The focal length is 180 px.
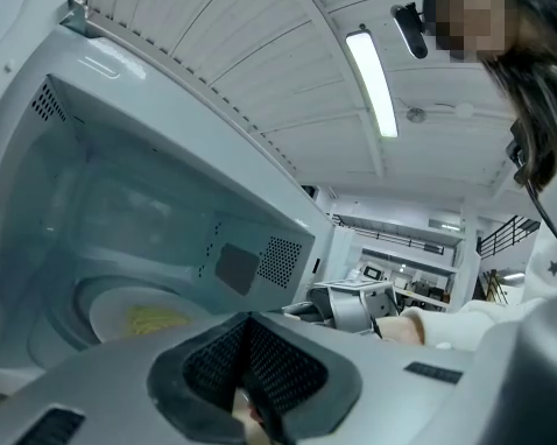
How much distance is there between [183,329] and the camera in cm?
7.1

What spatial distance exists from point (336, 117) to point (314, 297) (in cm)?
274.0

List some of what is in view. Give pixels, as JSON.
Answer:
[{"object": "plate", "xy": [113, 312]}]

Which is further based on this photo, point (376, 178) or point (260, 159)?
point (376, 178)

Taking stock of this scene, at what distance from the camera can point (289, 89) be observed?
204.4 cm

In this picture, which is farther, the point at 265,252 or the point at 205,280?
the point at 205,280

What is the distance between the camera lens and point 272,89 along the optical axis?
211.5 cm

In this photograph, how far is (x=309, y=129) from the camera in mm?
2723

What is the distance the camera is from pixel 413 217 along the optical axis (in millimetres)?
3525

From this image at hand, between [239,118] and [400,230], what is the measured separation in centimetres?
325.1

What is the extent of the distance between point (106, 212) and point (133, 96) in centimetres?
27.3

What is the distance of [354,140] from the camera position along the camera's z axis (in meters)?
2.595

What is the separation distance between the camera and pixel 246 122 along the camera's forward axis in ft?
9.742

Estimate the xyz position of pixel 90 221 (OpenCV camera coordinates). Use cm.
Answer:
(-31.3, -0.4, 19.6)

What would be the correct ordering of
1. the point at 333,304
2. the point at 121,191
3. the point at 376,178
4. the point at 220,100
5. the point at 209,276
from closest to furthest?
the point at 333,304 → the point at 121,191 → the point at 209,276 → the point at 220,100 → the point at 376,178

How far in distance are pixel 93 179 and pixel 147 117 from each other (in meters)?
0.259

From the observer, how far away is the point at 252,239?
0.307 m

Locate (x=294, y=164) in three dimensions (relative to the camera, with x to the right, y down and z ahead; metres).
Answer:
(0.382, -1.342, 4.035)
